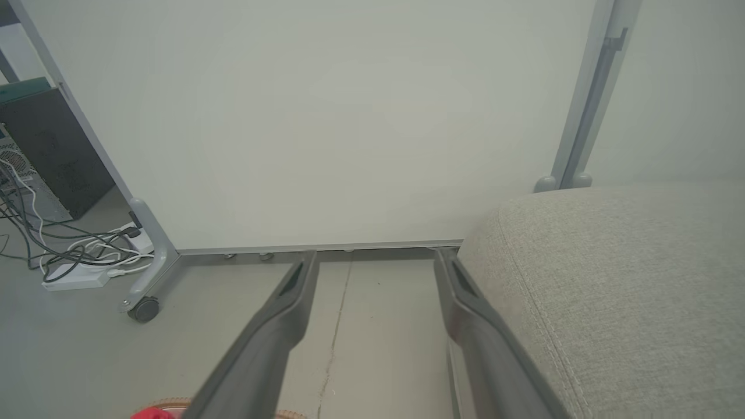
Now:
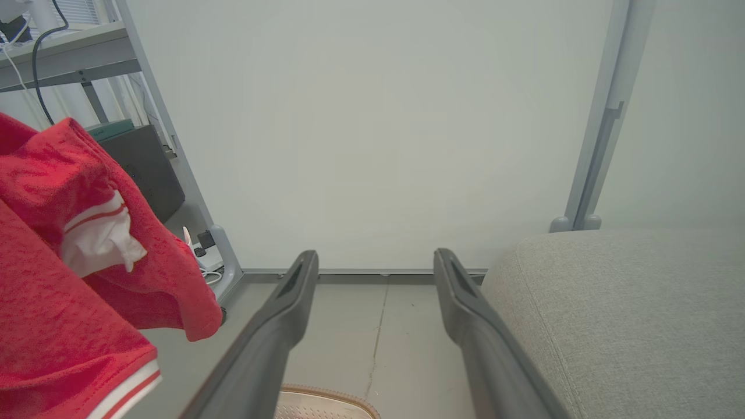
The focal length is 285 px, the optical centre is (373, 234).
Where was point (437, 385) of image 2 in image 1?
[405, 377]
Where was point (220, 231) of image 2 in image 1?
[141, 206]
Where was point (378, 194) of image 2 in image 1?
[330, 152]
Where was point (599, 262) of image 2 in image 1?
[613, 228]
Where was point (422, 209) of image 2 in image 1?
[386, 171]
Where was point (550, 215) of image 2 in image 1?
[535, 174]
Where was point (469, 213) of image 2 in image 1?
[441, 175]
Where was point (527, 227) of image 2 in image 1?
[508, 190]
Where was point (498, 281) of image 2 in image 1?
[476, 257]
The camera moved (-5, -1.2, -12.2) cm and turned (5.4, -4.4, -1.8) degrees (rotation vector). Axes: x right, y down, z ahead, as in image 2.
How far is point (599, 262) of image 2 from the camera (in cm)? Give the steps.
In image 1: (613, 228)
Lens distortion: small
Corrected for the turn = (613, 228) rotated by (-5.4, 4.4, 1.8) degrees = (654, 264)
Disparity in x = 654 - 599 = 55 px
Pixels from centre = 654 - 373 = 281 px
Depth = (focal length × move right - pixels from centre × move ahead) / disparity = (285 × (-5) - 281 × (-12.2)) / 55 = (-1425 - (-3428.2)) / 55 = 2003.2 / 55 = 36.4 cm
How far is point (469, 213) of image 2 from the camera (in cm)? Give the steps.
In image 1: (441, 175)
Lens distortion: small
Corrected for the turn = (441, 175) rotated by (-5.4, 4.4, 1.8) degrees = (465, 204)
Disparity in y = 204 - 213 = -9 px, too small to triangulate
Depth by eye ≈ 73.2 cm
